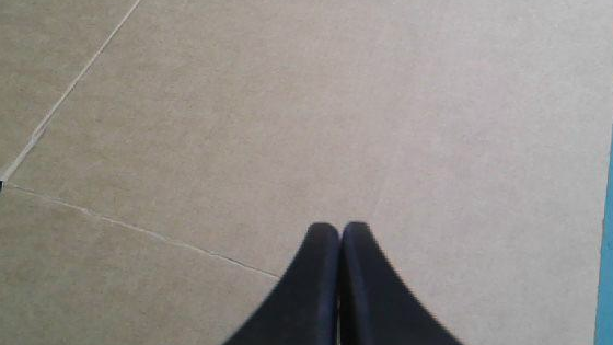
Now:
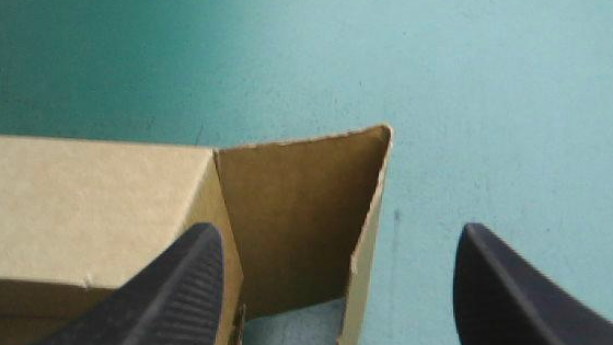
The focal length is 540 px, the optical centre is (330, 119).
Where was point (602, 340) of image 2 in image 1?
on the gripper
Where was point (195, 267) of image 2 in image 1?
on the gripper
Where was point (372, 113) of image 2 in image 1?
out of view
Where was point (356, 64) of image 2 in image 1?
out of view
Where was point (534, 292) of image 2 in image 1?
on the gripper
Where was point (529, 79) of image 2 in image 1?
out of view
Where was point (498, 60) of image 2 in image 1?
out of view
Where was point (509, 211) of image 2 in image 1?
out of view
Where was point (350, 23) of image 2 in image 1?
out of view
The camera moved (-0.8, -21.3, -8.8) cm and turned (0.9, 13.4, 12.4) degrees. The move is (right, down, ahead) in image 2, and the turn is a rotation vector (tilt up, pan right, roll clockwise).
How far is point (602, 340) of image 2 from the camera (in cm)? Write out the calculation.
Match in image 1: it moves with the camera, so can't triangulate
Estimated depth ≈ 7.6 cm
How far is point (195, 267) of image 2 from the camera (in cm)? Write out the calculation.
Match in image 1: it moves with the camera, so can't triangulate
Estimated depth ≈ 9.9 cm
